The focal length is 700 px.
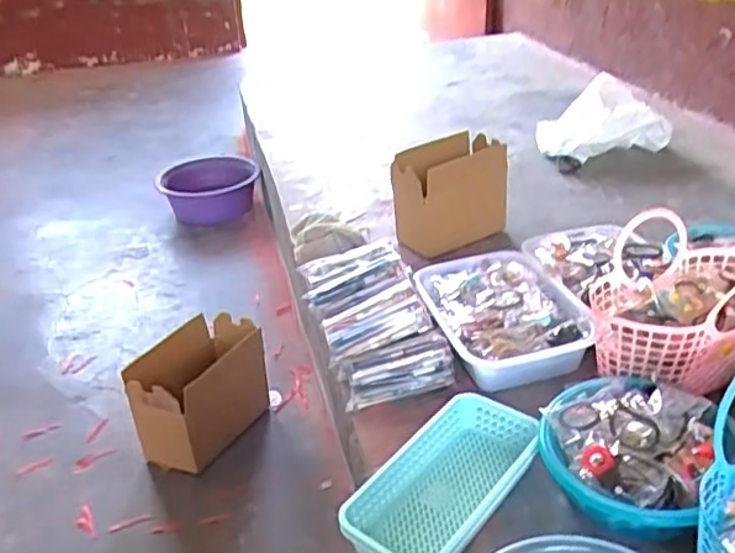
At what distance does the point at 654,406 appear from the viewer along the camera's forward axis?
80.8 cm

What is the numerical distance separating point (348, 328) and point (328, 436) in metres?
0.266

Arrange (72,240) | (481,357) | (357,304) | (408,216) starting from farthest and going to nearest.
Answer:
(72,240), (408,216), (357,304), (481,357)

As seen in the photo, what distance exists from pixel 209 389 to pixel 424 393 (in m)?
0.338

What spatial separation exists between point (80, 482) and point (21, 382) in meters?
0.391

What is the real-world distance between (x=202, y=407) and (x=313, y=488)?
0.714 ft

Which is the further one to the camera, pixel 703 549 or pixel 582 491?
pixel 582 491

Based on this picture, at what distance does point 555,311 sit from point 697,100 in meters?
1.253

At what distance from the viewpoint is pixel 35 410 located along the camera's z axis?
133.0cm

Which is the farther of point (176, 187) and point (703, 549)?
point (176, 187)

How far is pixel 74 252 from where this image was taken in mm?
1923

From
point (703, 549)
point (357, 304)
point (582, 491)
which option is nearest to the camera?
point (703, 549)

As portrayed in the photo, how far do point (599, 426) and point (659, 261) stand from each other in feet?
1.303

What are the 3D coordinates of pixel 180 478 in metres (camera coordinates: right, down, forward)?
(-0.306, 0.330, 1.141)

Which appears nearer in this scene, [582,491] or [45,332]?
[582,491]

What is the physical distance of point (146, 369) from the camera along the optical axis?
114.0 cm

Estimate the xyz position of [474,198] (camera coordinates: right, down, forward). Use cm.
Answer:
(20.5, -15.0, 133.8)

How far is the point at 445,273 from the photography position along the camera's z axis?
1.151 m

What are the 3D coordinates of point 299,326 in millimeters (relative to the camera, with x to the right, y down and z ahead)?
(-142, 104, 1450)

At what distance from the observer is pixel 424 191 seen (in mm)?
1274

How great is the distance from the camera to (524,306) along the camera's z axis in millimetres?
1037

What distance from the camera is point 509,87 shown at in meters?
2.189

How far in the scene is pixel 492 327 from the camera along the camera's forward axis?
1013 mm
